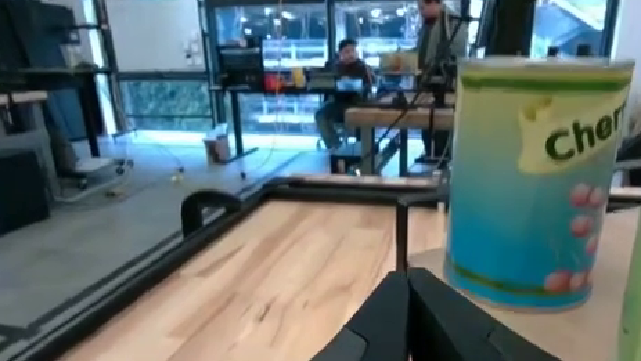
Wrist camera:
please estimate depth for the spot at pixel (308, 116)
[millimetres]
Approximately 5112 mm
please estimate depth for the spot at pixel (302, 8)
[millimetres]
Approximately 4907 mm
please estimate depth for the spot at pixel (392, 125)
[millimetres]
Approximately 2114 mm
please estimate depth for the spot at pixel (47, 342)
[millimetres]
Approximately 405 mm
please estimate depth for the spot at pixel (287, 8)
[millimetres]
Approximately 4940 mm
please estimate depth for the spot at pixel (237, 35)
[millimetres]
Approximately 5128 mm
